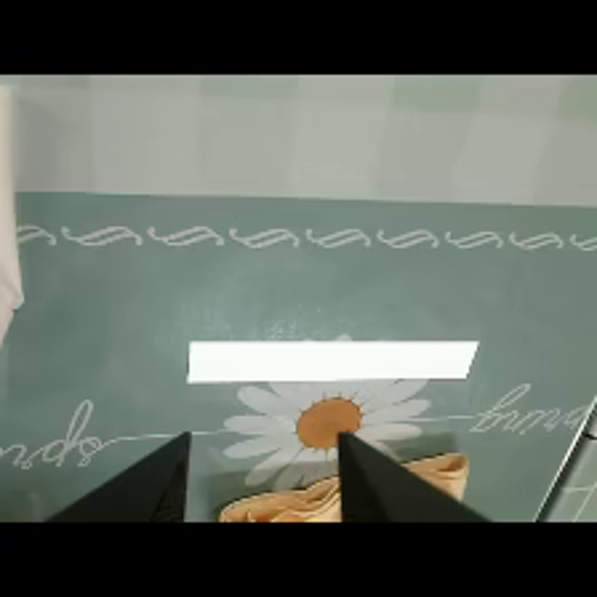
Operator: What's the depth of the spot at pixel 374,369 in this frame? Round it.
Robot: About 36 cm
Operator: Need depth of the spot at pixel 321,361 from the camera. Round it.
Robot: About 35 cm
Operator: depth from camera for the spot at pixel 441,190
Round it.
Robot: About 31 cm
